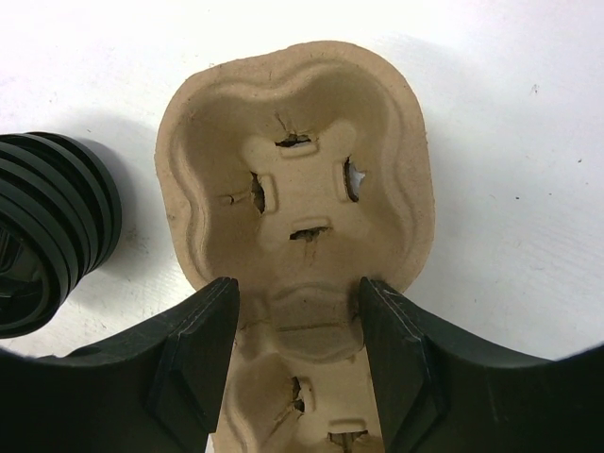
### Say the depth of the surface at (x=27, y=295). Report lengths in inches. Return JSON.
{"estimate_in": 7.1}

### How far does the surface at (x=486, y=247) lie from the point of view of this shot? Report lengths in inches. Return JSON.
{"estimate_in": 7.9}

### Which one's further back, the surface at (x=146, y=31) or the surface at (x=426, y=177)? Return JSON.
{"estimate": "surface at (x=146, y=31)"}

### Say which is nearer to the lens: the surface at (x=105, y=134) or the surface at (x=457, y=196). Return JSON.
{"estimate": "surface at (x=457, y=196)"}

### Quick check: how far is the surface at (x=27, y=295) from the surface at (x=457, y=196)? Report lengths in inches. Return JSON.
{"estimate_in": 8.9}

